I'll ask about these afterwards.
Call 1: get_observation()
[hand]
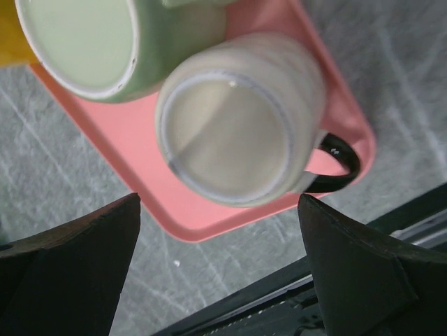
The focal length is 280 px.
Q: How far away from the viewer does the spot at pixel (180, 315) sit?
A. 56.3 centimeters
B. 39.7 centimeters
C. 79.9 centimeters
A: B. 39.7 centimeters
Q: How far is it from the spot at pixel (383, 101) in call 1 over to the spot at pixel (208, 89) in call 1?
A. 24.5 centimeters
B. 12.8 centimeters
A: B. 12.8 centimeters
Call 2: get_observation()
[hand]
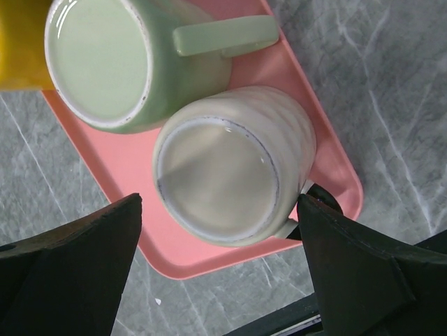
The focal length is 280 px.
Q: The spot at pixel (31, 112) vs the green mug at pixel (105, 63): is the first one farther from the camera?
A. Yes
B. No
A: A. Yes
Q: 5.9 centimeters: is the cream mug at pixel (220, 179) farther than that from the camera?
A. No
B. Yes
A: B. Yes
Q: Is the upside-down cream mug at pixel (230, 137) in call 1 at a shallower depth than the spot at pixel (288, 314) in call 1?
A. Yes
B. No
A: A. Yes
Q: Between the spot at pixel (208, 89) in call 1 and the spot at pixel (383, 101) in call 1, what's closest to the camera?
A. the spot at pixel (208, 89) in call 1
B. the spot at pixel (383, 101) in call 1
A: A. the spot at pixel (208, 89) in call 1
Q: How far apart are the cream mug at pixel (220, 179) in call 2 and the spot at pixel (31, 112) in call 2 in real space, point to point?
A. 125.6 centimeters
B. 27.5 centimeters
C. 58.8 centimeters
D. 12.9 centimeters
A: B. 27.5 centimeters
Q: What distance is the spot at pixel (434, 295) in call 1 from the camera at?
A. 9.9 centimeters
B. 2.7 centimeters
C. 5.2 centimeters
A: C. 5.2 centimeters
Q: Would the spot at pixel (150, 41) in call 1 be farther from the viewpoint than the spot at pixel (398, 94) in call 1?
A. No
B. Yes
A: A. No
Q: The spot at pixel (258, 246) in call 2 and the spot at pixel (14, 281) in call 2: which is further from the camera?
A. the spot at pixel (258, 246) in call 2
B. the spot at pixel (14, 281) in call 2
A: A. the spot at pixel (258, 246) in call 2
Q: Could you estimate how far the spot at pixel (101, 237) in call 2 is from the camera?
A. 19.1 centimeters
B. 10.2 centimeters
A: B. 10.2 centimeters
